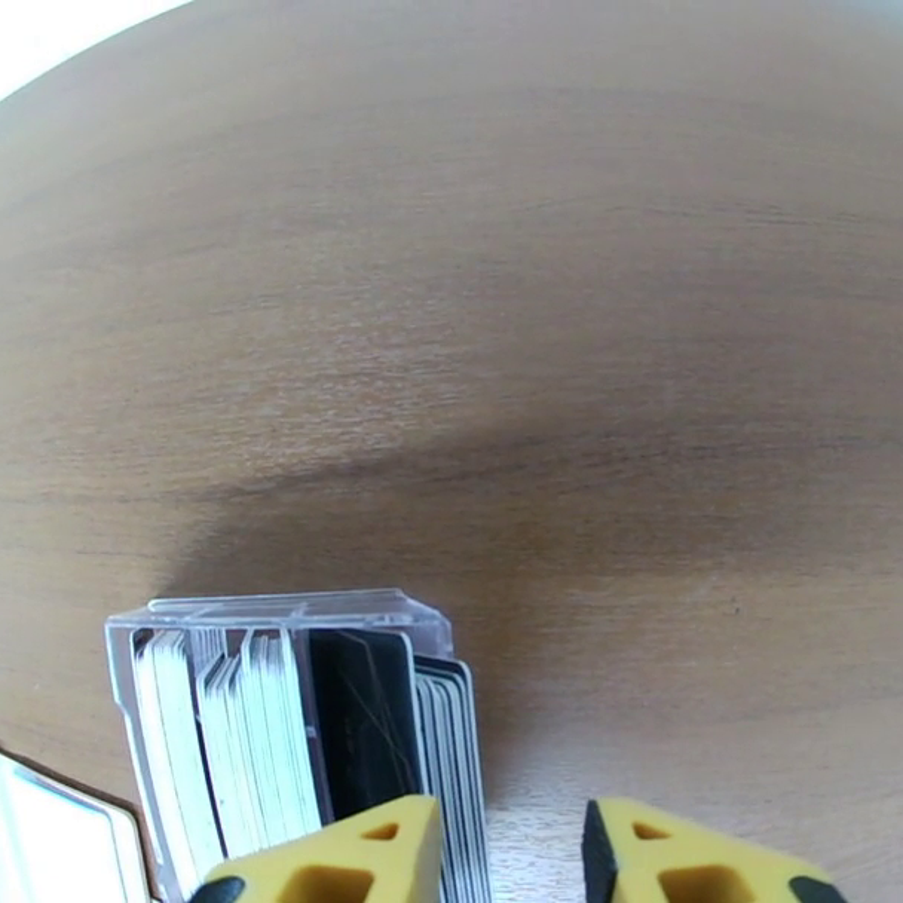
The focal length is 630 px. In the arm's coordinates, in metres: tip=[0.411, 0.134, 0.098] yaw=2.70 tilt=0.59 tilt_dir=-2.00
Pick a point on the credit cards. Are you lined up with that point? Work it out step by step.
Credit cards: at (272, 728)
Spot straight below the gripper: (548, 693)
Error right in the picture: about -0.057 m
Error up in the picture: about 0.003 m
Picture right, in the arm's axes = (cos(yaw), sin(yaw)) = (cos(2.70), sin(2.70)) = (-0.904, 0.427)
Picture up, in the arm's axes = (-sin(yaw), cos(yaw)) = (-0.427, -0.904)
Move = error right * picture right + error up * picture up = -0.057 * (-0.904, 0.427) + 0.003 * (-0.427, -0.904) = (0.050, -0.027) m
Goal = tip + move = (0.411, 0.134) + (0.050, -0.027) = (0.461, 0.107) m
Distance to move = sqrt(0.050^2 + (-0.027)^2) = 0.057 m
Lined up (within 0.02 m)? 0.057 >= 0.02, so no
